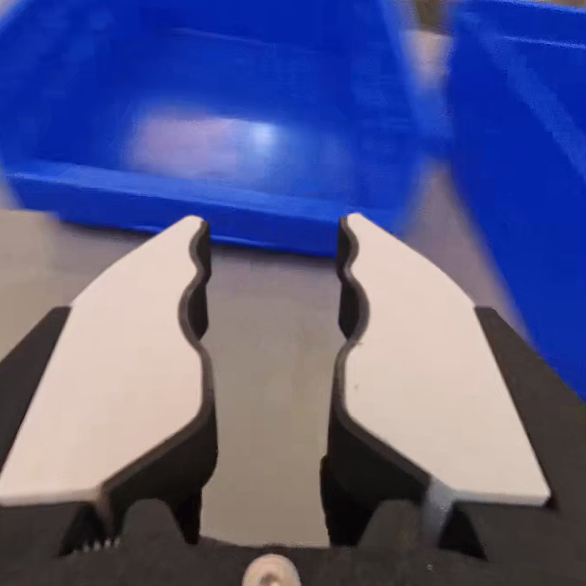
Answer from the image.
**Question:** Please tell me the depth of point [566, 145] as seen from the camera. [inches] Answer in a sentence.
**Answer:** The camera is separated from point [566, 145] by 8.9in.

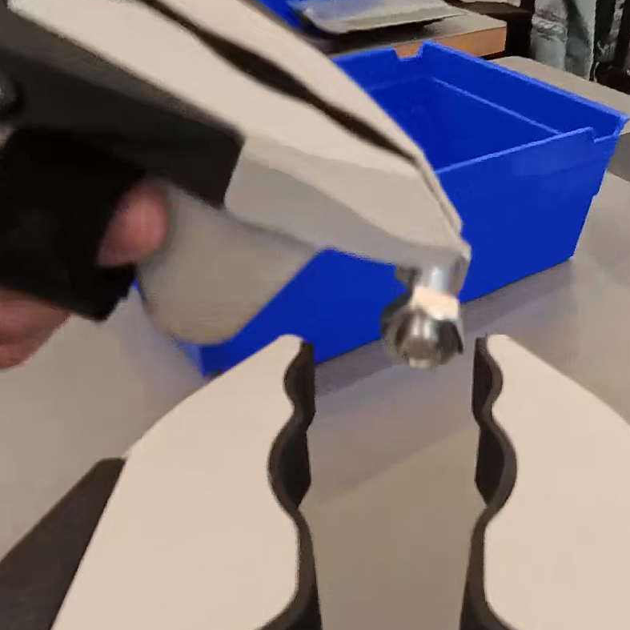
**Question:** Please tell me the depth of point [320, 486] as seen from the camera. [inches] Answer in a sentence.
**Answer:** The camera is separated from point [320, 486] by 12.1in.

